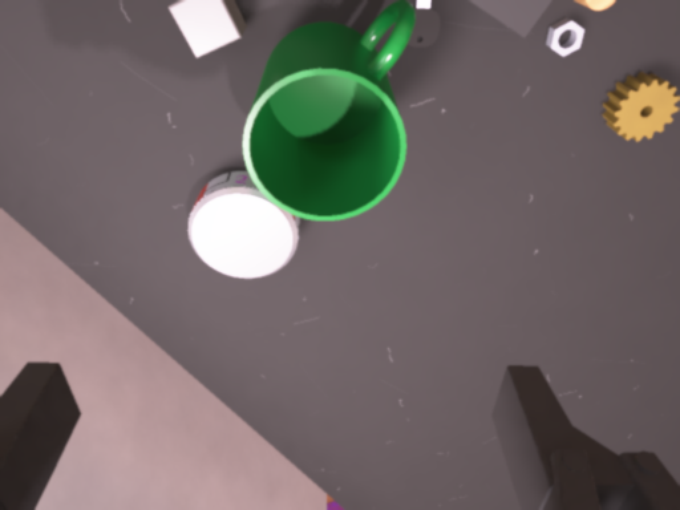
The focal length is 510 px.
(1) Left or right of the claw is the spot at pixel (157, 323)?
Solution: left
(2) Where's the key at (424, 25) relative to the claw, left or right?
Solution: right
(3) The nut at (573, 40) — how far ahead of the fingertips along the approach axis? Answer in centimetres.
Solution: 27.6 centimetres
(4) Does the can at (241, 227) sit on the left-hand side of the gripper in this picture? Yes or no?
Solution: yes
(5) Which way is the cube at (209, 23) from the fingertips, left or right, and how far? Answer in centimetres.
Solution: 6.3 centimetres to the left
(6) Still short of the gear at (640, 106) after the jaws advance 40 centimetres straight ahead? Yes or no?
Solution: no
